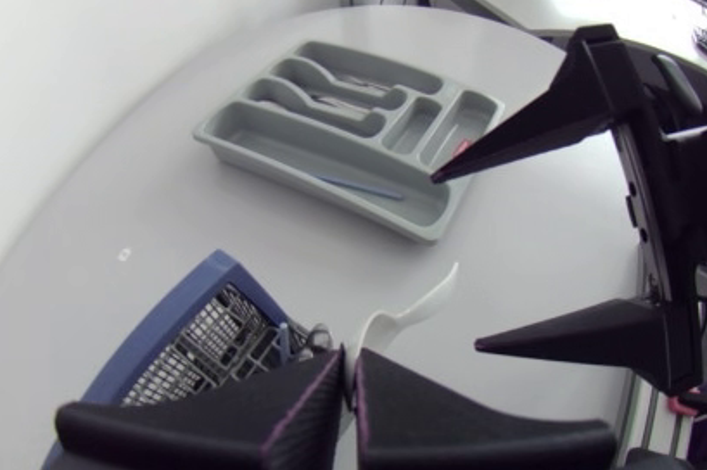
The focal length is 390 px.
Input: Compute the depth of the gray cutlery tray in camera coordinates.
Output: 53.1 cm
